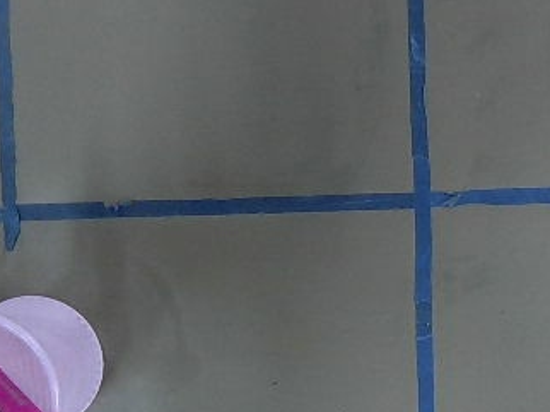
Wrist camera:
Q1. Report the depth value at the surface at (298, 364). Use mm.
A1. 483 millimeters

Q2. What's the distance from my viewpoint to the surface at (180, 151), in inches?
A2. 19.2 inches

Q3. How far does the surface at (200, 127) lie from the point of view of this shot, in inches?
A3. 19.2 inches

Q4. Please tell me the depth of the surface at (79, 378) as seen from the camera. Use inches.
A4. 17.7 inches

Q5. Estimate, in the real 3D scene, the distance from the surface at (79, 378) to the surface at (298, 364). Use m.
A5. 0.127 meters

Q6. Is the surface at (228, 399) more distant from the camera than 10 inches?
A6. yes

